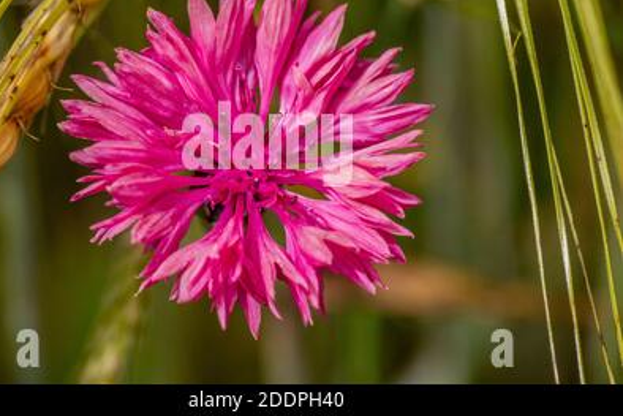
**i need the depth for the pink cornflower flower head
Measure in centimetres.**
17.0

